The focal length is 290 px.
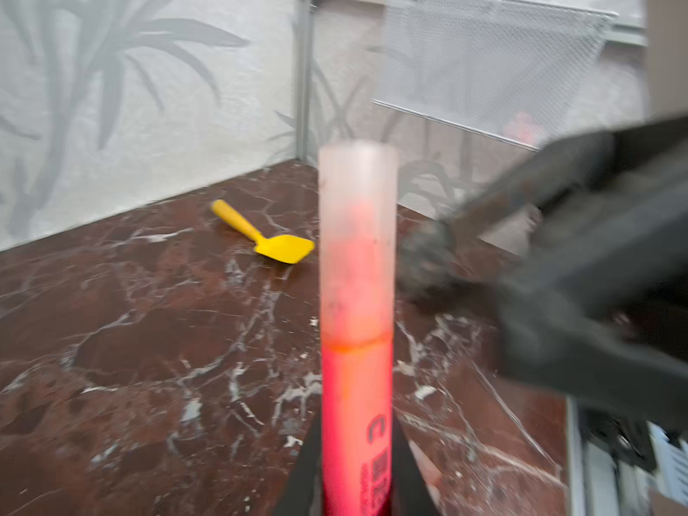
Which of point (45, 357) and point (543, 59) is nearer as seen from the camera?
point (45, 357)

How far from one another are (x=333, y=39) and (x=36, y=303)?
72.5cm

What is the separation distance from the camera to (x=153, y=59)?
0.507 meters

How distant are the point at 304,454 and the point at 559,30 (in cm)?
61.5

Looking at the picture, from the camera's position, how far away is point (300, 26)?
708 millimetres

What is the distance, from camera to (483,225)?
81 millimetres

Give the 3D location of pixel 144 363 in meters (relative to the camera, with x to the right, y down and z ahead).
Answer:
(-0.210, 0.104, 0.317)

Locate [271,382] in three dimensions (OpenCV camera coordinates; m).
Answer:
(-0.077, 0.126, 0.317)

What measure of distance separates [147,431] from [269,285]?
20.4 centimetres

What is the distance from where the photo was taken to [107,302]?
0.370 metres

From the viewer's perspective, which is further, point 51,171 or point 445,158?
point 445,158

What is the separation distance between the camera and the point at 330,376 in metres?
0.062

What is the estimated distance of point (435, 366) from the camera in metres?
0.357

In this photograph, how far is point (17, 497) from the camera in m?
0.227

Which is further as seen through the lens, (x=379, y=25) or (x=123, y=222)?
(x=379, y=25)

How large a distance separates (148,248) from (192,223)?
0.084 meters

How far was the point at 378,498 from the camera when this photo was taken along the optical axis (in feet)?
0.210
